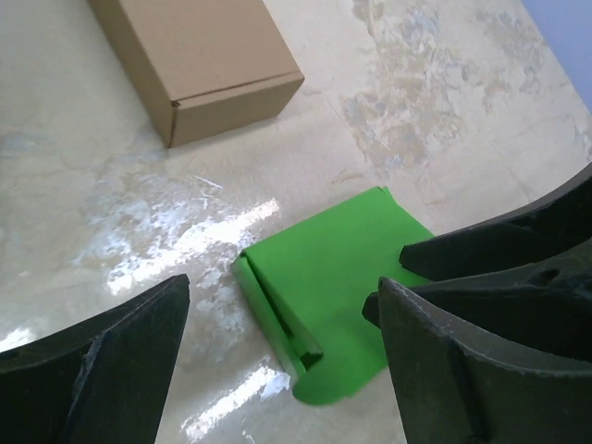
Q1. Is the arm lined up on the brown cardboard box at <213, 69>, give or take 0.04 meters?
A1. No.

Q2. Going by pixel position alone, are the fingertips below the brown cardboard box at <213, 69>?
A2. Yes.

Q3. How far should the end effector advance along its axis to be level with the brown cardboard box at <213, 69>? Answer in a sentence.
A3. In the pointing direction, the distance still to close between the jaws and the brown cardboard box at <213, 69> is 13.0 centimeters.

